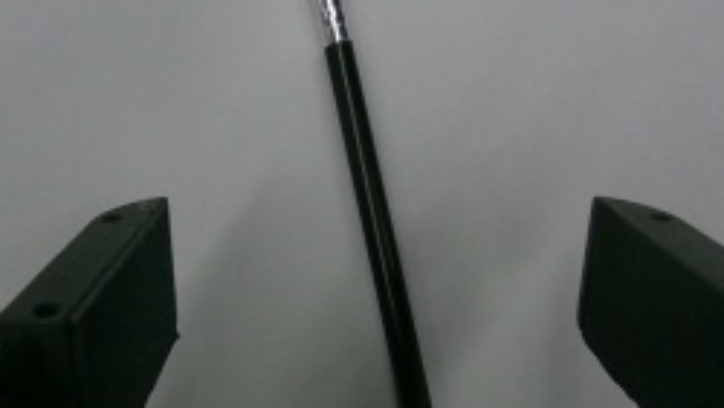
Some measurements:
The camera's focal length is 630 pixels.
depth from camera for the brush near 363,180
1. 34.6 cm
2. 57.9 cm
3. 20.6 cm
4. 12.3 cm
4.
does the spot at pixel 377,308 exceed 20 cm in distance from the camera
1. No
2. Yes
1.
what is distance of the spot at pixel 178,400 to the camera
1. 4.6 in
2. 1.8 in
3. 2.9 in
1.
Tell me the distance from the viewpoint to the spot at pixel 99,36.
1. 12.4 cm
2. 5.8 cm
1.
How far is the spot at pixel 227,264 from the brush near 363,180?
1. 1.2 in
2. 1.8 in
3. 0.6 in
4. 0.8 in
1.
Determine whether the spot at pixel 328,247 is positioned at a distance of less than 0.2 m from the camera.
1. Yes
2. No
1.
